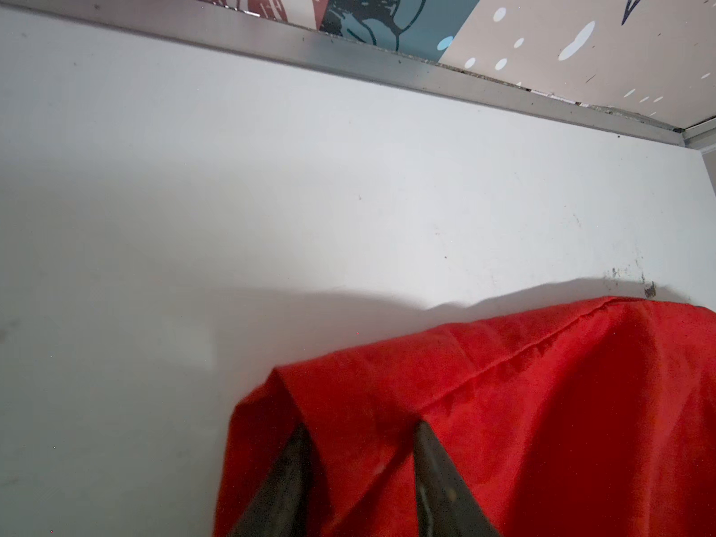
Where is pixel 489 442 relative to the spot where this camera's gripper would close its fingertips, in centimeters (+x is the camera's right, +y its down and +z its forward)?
(5.0, 1.3, 2.1)

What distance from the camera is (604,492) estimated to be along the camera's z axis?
0.13 m

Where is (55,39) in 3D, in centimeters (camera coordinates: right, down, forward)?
(-8.8, -6.2, 8.7)

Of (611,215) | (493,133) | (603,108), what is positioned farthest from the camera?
(603,108)

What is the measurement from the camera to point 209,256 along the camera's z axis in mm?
96

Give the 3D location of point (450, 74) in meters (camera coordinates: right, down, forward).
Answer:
(0.064, -0.126, 0.206)

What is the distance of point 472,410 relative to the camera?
113 millimetres

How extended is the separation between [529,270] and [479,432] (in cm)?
10.2

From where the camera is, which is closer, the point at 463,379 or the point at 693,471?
the point at 463,379

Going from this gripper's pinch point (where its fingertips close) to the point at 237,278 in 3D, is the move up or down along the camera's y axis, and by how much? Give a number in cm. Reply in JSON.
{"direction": "up", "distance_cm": 4.6}

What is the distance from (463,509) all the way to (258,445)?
0.185 feet

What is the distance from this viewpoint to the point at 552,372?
0.15m

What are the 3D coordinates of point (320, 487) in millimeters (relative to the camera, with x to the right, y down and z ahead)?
(-10, 53, 80)

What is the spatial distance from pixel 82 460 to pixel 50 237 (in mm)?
53

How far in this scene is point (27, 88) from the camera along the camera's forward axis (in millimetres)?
82

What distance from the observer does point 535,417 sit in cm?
14.1

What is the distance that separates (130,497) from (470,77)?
0.27m

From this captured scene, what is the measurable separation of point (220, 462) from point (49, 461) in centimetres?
3.8

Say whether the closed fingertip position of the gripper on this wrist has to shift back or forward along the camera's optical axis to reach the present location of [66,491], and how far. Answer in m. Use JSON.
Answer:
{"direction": "back", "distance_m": 0.022}

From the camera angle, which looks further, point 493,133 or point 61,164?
point 493,133

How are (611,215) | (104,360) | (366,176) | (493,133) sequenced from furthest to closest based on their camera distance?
(611,215)
(493,133)
(366,176)
(104,360)

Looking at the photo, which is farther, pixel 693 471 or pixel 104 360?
pixel 693 471

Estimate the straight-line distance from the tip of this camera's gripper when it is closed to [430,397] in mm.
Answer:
25

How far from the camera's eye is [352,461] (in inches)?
3.14

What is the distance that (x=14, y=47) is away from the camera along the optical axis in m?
0.08

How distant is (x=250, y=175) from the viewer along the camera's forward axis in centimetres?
10.7
